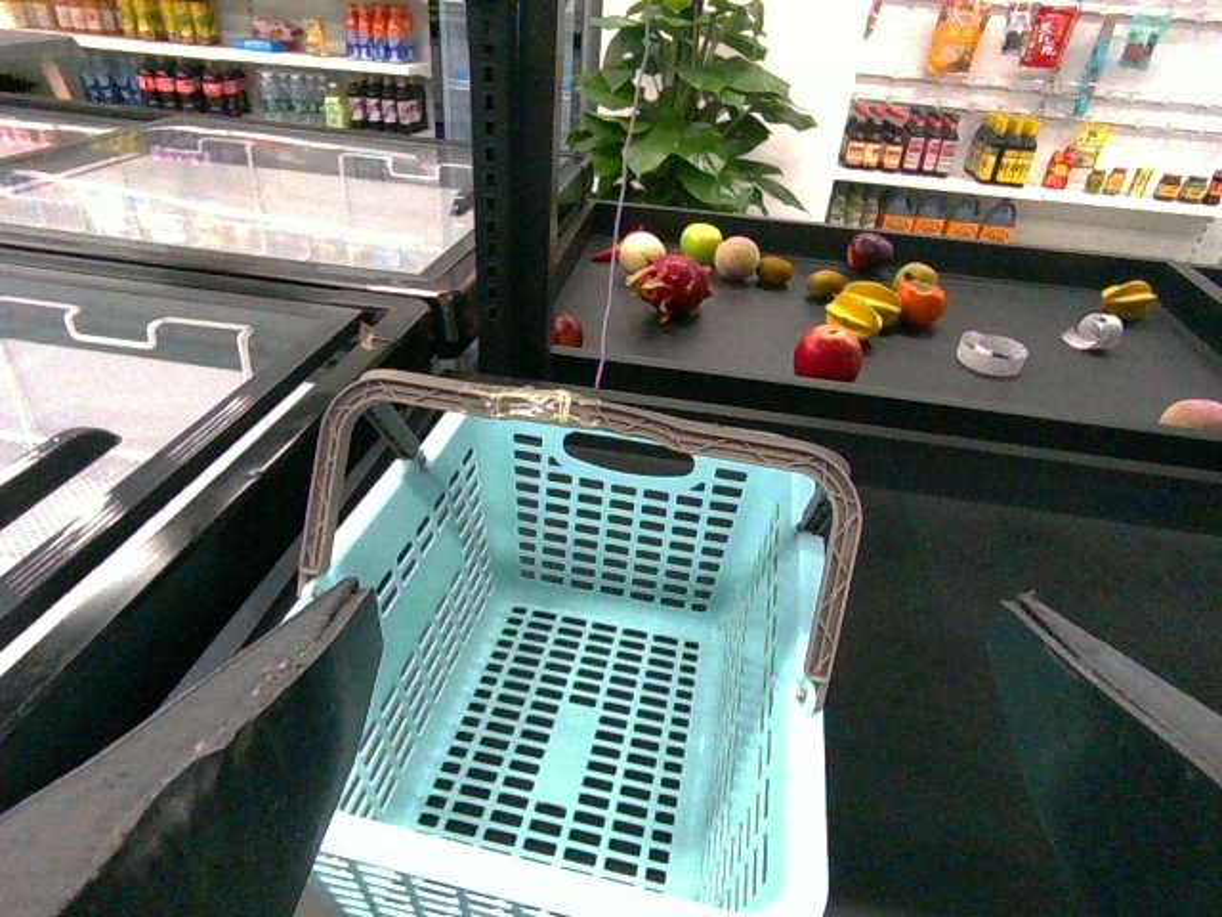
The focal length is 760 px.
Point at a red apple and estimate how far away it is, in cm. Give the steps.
Location: (829, 352)
Opposite edges: (797, 347), (861, 355)
Apparent size = sqrt((861 - 797)^2 + (355 - 347)^2) = 64 px
Physical size: about 9.0 cm
Depth = focal length * physical size / apparent size = 760 * 9.0 / 64 = 106.9 cm
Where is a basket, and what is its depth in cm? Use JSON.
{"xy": [592, 740], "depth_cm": 57.9}
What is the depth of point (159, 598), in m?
0.496
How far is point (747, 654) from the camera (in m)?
0.539
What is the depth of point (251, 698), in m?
0.073
